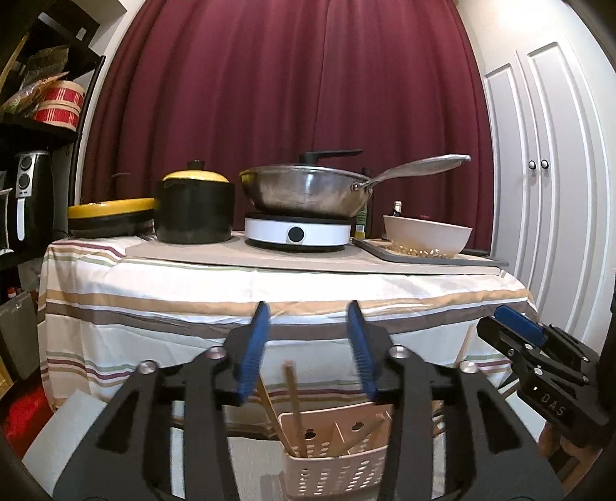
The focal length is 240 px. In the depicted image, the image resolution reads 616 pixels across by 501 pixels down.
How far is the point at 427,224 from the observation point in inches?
17.57

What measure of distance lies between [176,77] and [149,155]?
352mm

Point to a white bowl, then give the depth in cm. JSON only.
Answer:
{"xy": [427, 235], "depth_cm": 45.4}

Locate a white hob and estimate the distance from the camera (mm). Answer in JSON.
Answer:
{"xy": [300, 231], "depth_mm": 450}

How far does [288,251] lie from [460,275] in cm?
37.7

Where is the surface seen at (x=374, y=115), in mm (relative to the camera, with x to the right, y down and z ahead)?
(264, -536, 817)

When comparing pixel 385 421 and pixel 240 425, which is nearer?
pixel 385 421

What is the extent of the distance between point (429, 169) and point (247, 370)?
1.340 feet

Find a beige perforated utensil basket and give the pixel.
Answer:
(335, 458)

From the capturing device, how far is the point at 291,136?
0.844 meters

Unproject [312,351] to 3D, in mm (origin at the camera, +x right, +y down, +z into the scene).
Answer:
(6, 165, 359)

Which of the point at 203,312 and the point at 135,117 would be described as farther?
the point at 135,117

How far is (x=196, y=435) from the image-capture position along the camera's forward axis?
45 mm

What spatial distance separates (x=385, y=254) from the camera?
47.8cm

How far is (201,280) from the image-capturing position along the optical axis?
0.371 metres

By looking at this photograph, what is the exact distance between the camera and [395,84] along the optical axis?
2.596 ft

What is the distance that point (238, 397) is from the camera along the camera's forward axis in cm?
6.7

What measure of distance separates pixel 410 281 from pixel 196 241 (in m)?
0.468

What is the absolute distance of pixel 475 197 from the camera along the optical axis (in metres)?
0.754

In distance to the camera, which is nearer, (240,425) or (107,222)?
(240,425)

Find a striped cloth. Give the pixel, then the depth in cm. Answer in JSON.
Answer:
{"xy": [269, 292], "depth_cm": 37.0}
